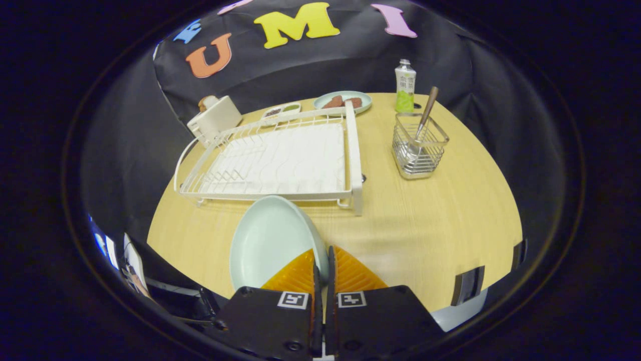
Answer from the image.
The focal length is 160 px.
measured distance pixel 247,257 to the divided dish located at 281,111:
556 mm
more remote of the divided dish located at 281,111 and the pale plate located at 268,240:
the divided dish
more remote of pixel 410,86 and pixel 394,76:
pixel 394,76
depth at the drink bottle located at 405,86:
313 mm
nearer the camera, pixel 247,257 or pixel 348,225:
pixel 247,257
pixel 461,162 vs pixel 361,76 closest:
pixel 461,162
